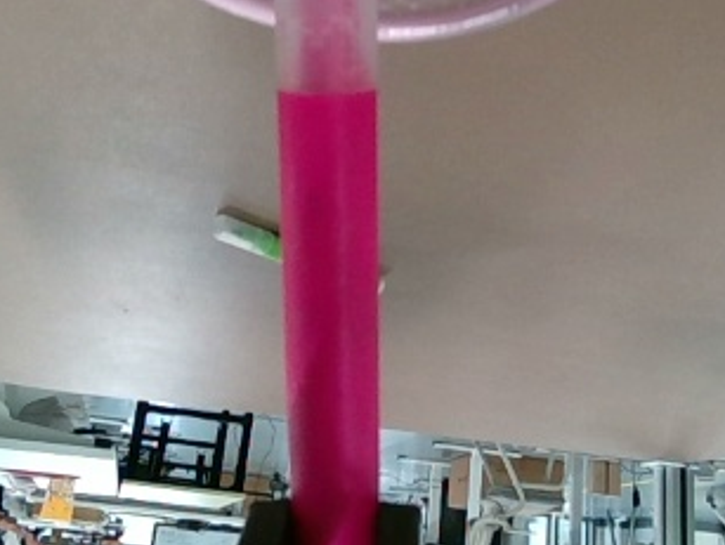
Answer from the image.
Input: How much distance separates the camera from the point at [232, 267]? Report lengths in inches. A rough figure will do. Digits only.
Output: 25
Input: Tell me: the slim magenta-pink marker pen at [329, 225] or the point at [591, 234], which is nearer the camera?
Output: slim magenta-pink marker pen at [329, 225]
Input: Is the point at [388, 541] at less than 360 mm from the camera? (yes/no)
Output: yes
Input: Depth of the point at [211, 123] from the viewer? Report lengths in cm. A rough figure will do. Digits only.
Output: 42
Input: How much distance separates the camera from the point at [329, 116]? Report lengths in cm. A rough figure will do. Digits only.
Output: 13
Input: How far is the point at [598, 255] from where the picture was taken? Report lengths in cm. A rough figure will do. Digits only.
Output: 53
